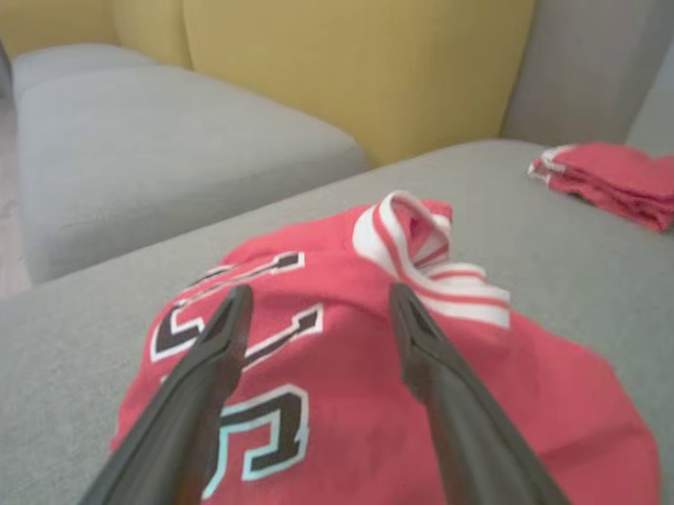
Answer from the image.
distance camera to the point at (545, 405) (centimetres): 15.3
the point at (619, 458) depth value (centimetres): 14.0
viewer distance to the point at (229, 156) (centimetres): 54.6
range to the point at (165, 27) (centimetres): 139.5
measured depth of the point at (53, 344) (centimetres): 20.0
